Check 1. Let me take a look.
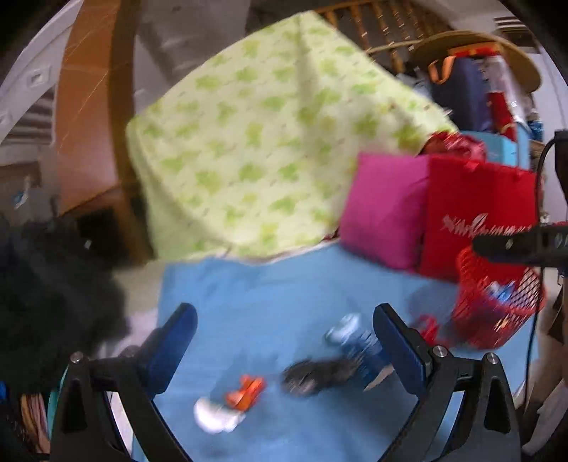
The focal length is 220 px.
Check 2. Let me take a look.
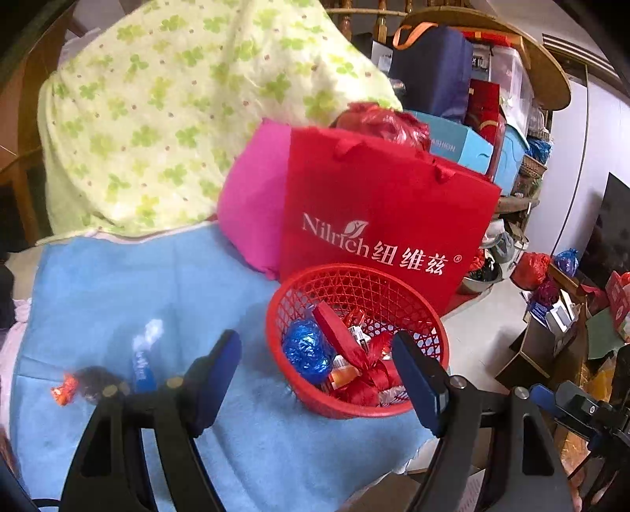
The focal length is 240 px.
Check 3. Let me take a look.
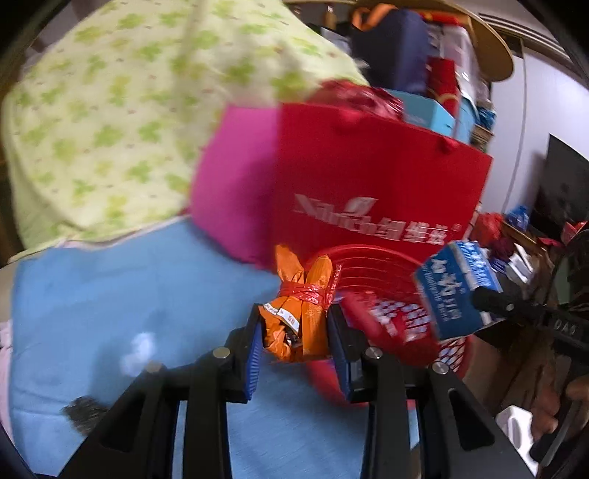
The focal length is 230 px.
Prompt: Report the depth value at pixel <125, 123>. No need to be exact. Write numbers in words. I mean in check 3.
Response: fifty-nine centimetres

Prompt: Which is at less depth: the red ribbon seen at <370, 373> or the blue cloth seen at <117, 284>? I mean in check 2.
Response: the red ribbon

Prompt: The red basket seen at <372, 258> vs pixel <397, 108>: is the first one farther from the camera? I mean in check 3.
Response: no

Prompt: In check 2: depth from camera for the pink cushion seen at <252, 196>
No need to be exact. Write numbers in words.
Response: fifty-two centimetres

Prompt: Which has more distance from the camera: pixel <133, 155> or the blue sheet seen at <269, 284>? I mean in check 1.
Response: pixel <133, 155>

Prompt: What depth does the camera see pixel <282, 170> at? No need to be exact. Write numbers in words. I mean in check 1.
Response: one hundred three centimetres

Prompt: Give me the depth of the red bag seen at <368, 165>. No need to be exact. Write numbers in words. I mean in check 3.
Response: twenty-six centimetres

